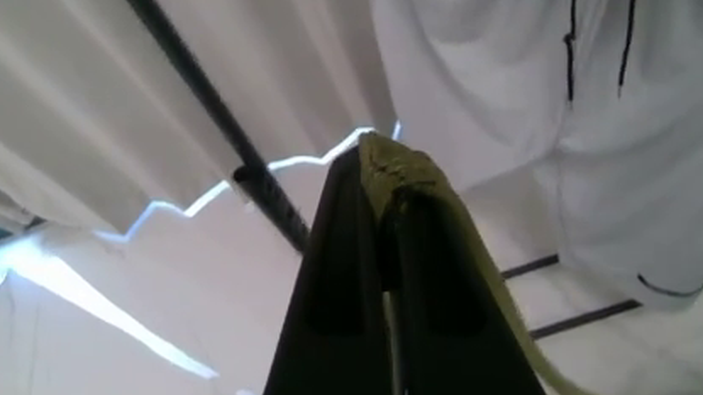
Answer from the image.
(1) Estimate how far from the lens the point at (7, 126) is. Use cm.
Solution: 120
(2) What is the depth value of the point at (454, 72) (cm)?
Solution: 71
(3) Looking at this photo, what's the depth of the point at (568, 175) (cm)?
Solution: 77
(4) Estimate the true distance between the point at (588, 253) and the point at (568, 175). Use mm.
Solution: 203
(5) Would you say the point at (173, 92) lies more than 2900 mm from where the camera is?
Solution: No.
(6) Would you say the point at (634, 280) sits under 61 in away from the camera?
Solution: Yes.
